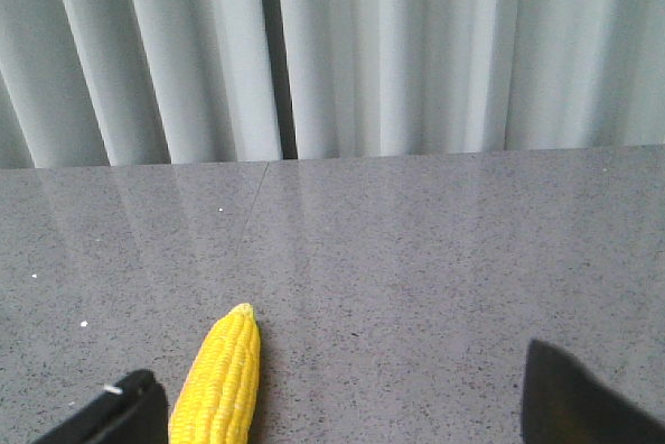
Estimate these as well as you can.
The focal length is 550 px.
right of the claw: the corn?
Nope
What is the remaining forward travel for the fingers to reach the corn? I need it in inches. Just the number.
6.4
